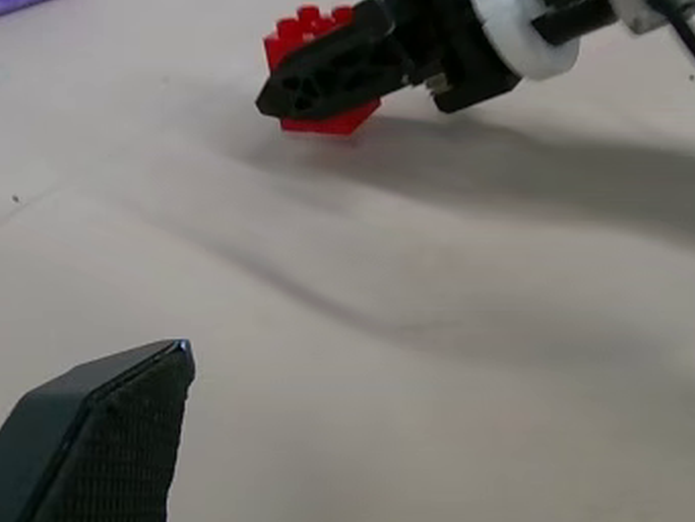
deeper object, pixel (338, 165) vs pixel (370, 279): pixel (338, 165)
pixel (576, 417) distance to camera: 0.199 metres
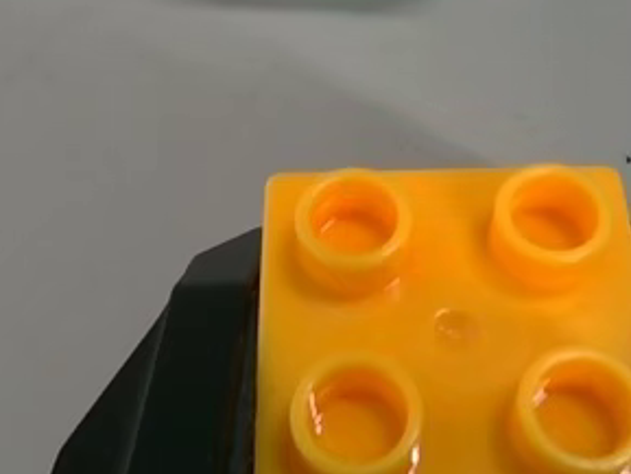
deeper object, pixel (70, 127) vs pixel (199, 315): pixel (70, 127)
pixel (267, 119) distance to camera: 0.120 metres
